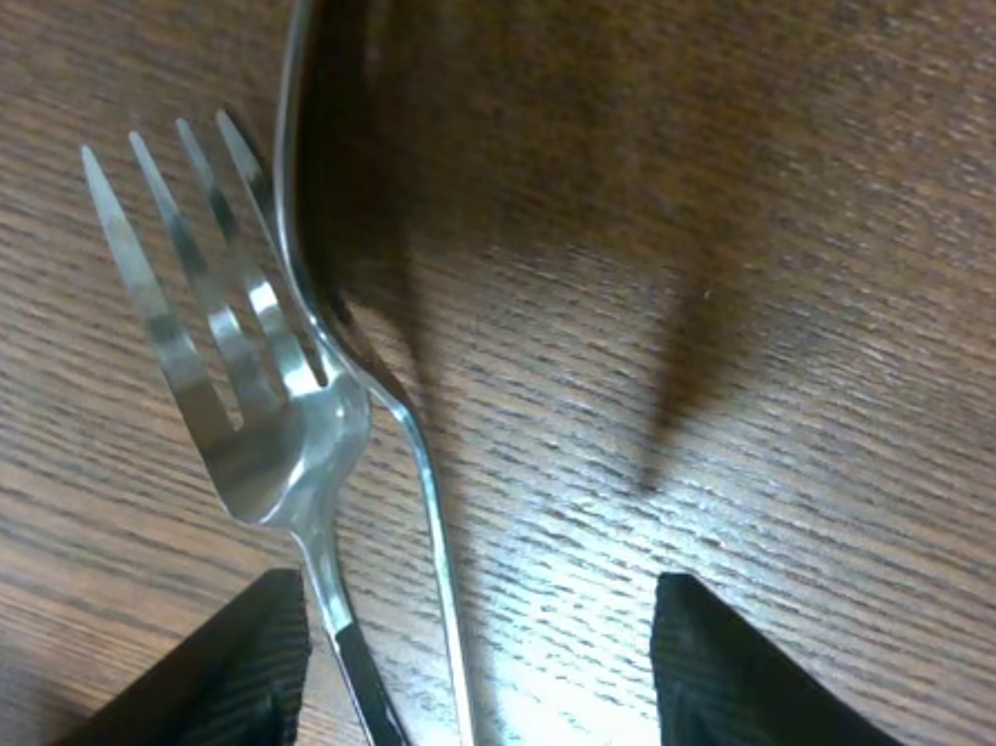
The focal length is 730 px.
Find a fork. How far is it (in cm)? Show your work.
Position in the image: (282, 458)
Edges: (203, 464), (364, 391)
Apparent size = sqrt((364 - 203)^2 + (464 - 391)^2) = 177 px
Physical size: about 2.5 cm
Depth = focal length * physical size / apparent size = 730 * 2.5 / 177 = 10.3 cm
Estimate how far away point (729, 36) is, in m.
0.09
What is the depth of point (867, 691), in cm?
11.7
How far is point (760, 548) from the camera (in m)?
0.11
